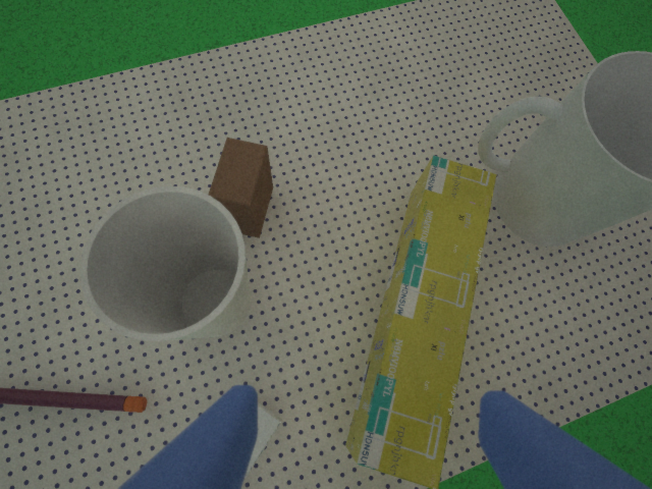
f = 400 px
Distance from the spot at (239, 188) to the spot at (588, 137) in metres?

0.202

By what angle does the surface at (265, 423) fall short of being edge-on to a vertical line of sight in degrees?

90

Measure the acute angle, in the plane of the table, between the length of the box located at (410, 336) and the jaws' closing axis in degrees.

74

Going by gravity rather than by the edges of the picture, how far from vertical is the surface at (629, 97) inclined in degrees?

1

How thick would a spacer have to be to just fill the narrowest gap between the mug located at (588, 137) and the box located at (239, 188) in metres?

0.151

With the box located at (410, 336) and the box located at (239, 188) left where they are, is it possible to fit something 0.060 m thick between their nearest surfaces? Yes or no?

yes

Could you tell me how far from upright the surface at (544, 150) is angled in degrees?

1

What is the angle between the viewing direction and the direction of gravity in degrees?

18

